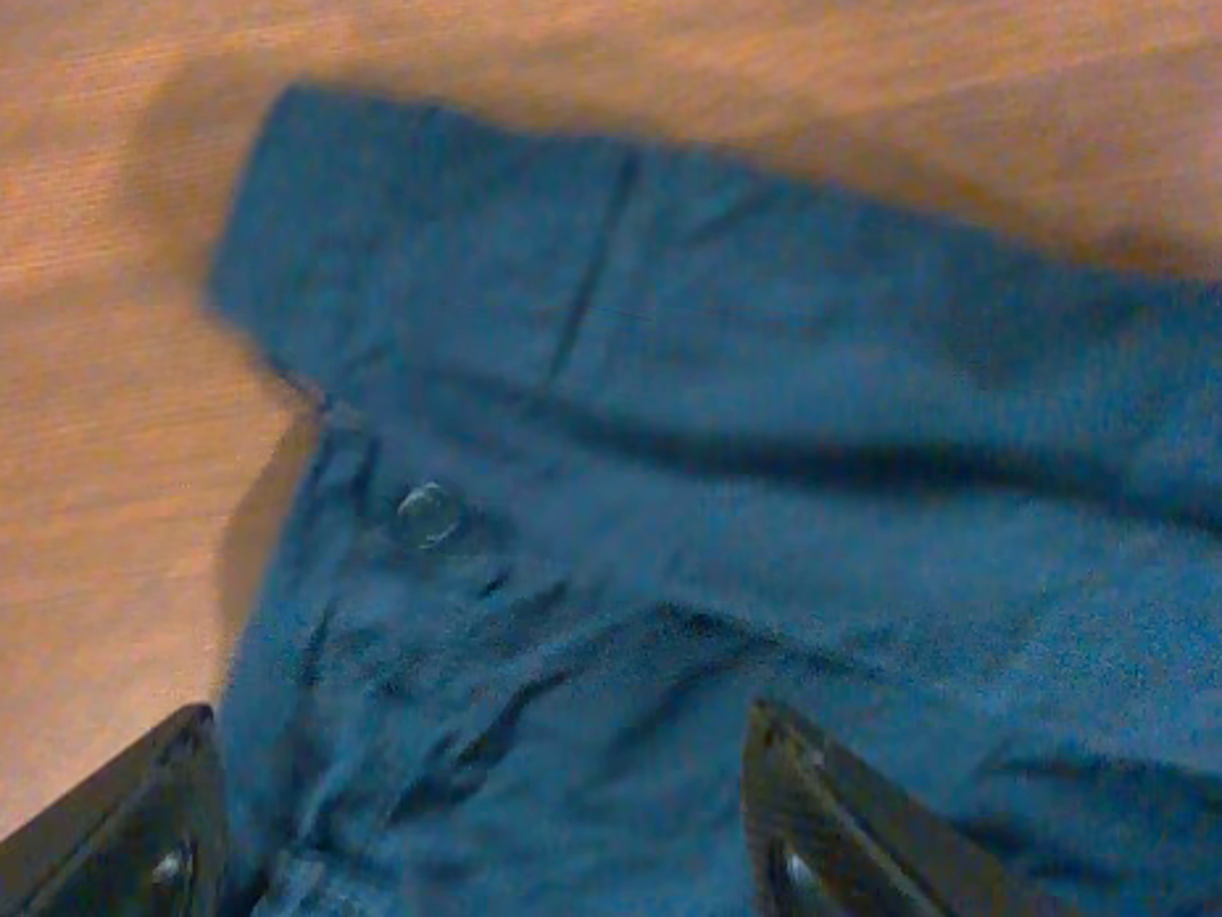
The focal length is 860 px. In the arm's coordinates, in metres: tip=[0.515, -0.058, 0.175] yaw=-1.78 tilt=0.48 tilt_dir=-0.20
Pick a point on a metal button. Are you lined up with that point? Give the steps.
Metal button: at (430, 509)
Going straight down, the gripper lands at: (488, 568)
Offset right in the image: about -0.018 m
Offset up in the image: about 0.018 m
Image right, in the arm's axes = (cos(yaw), sin(yaw)) = (cos(-1.78), sin(-1.78)) = (-0.208, -0.978)
Image up, in the arm's axes = (-sin(yaw), cos(yaw)) = (0.978, -0.208)
Move = offset right * image right + offset up * image up = -0.018 * (-0.208, -0.978) + 0.018 * (0.978, -0.208) = (0.021, 0.014) m
Goal = tip + move = (0.515, -0.058) + (0.021, 0.014) = (0.536, -0.044) m
Distance to move = sqrt(0.021^2 + 0.014^2) = 0.025 m
Lined up (within 0.02 m)? 0.025 >= 0.02, so no
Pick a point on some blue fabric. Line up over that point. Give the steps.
Blue fabric: at (875, 470)
Going straight down, the gripper lands at: (488, 568)
Offset right in the image: about 0.109 m
Offset up in the image: about 0.031 m
Image right, in the arm's axes = (cos(yaw), sin(yaw)) = (cos(-1.78), sin(-1.78)) = (-0.208, -0.978)
Image up, in the arm's axes = (-sin(yaw), cos(yaw)) = (0.978, -0.208)
Move = offset right * image right + offset up * image up = 0.109 * (-0.208, -0.978) + 0.031 * (0.978, -0.208) = (0.008, -0.113) m
Goal = tip + move = (0.515, -0.058) + (0.008, -0.113) = (0.523, -0.171) m
Distance to move = sqrt(0.008^2 + (-0.113)^2) = 0.113 m
Already lined up (within 0.02 m)? 0.113 >= 0.02, so no
